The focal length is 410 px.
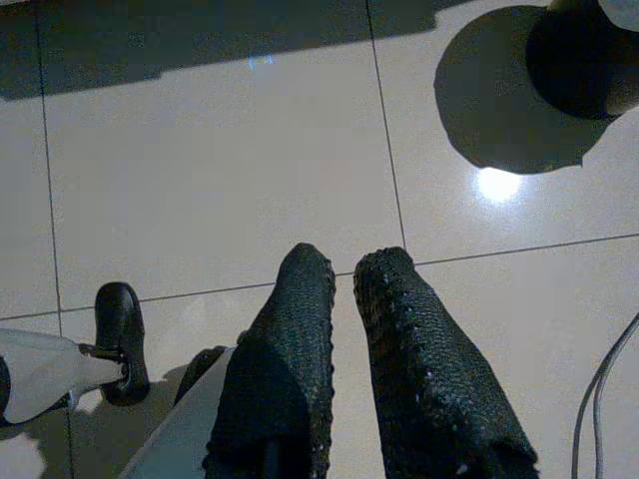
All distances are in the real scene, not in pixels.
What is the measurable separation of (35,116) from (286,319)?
0.81 m

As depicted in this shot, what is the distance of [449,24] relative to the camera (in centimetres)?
67.9

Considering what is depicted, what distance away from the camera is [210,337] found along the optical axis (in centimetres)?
64.0

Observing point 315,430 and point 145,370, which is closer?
point 315,430

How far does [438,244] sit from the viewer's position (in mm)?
650

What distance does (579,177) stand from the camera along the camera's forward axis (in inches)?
25.86

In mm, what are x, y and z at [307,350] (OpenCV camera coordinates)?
(-2, 18, 61)

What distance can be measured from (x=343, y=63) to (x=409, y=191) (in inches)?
9.56

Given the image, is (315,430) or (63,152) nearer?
(315,430)

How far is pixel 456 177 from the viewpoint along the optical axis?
2.161 feet

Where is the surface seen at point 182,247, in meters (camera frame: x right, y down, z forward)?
(-0.224, 0.022, 0.655)

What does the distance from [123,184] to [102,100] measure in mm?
152

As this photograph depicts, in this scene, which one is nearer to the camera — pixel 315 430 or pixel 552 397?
pixel 315 430

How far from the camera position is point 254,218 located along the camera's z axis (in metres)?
0.66

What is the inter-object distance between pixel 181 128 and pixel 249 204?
174 mm

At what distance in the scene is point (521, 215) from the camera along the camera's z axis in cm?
65.3

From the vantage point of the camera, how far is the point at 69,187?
67.3cm

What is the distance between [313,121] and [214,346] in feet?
1.31

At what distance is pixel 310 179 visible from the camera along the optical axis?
66.2 centimetres

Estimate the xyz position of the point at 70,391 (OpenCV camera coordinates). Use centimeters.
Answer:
(-28.5, 17.9, 45.9)

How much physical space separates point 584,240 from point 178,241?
0.66 m
